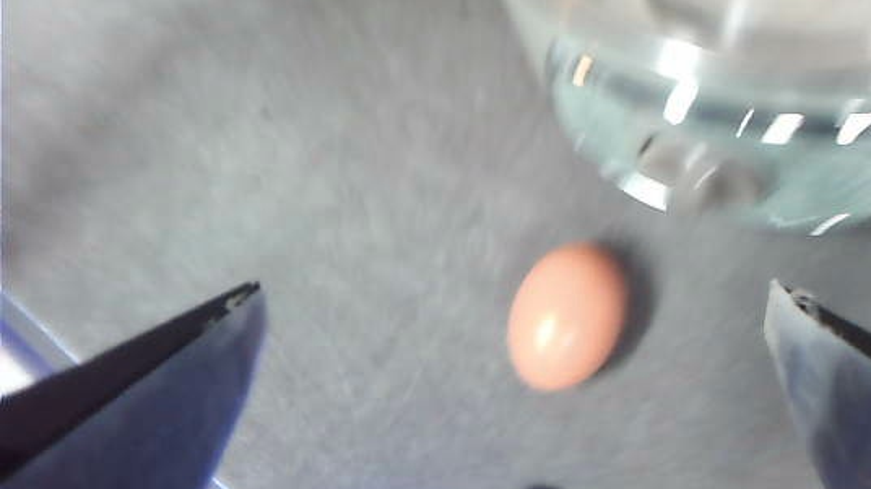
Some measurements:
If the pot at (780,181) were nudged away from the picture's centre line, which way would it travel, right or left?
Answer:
Right
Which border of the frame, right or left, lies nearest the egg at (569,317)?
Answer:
Right
